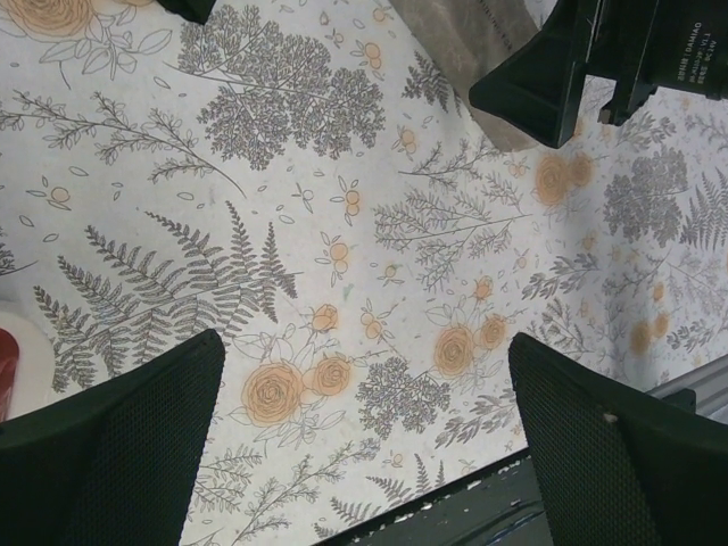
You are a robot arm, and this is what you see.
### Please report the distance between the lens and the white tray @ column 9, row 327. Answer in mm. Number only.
165

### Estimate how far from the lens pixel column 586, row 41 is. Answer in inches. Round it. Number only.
10

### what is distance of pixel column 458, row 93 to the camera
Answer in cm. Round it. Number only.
36

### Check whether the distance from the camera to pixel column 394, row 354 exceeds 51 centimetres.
Nope

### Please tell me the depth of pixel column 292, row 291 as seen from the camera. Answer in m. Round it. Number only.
0.31

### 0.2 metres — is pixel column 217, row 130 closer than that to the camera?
Nope

